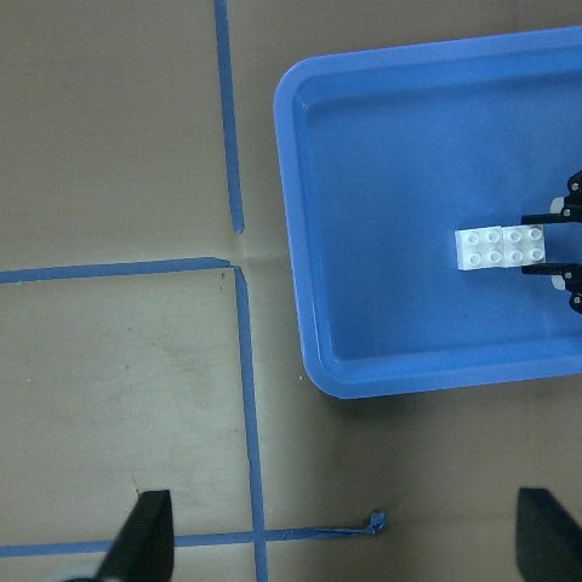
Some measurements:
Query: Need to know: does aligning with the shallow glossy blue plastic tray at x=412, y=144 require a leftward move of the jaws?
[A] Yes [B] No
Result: B
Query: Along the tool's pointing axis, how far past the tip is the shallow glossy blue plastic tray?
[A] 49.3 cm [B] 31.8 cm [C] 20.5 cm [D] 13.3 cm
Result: B
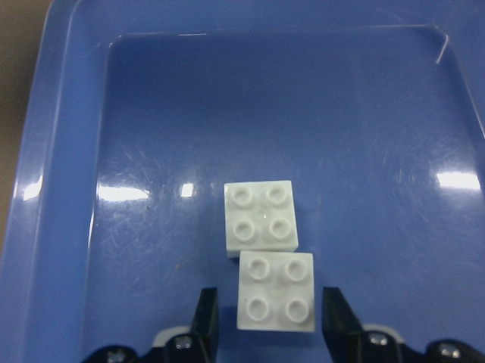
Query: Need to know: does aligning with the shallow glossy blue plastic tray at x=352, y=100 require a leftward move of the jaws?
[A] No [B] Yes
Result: A
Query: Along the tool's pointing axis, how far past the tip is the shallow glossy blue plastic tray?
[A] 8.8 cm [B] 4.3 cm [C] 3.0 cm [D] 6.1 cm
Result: D
